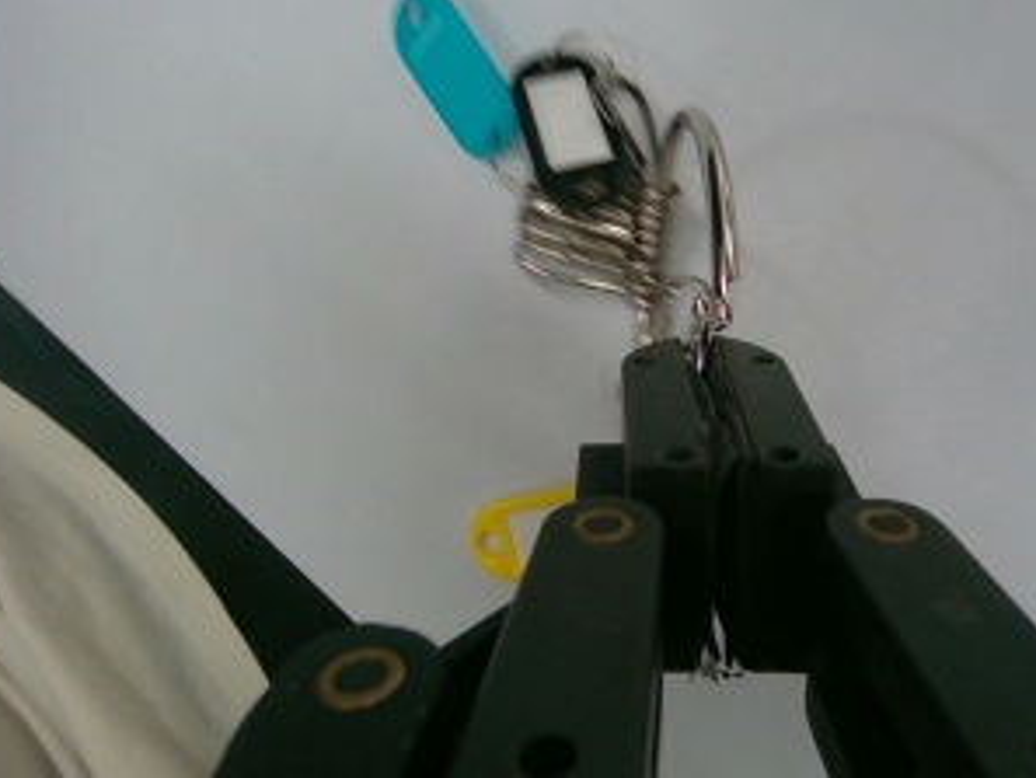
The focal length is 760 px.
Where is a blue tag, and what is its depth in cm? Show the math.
Location: (451, 47)
Endpoints: (423, 93), (487, 51)
Size in the image = √((487 - 423)² + (93 - 51)²) = 77 px
True size ≈ 2.0 cm
Distance = focal length · true size / size in the image = 760 · 2.0 / 77 = 19.7 cm
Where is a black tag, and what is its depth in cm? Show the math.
Location: (563, 113)
Endpoints: (540, 58), (597, 200)
Size in the image = √((597 - 540)² + (200 - 58)²) = 153 px
True size ≈ 3.6 cm
Distance = focal length · true size / size in the image = 760 · 3.6 / 153 = 17.9 cm
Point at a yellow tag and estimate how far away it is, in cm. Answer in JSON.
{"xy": [507, 532], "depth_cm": 20.4}
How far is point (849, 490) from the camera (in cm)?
8.3
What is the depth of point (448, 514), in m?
0.209
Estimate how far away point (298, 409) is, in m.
0.218
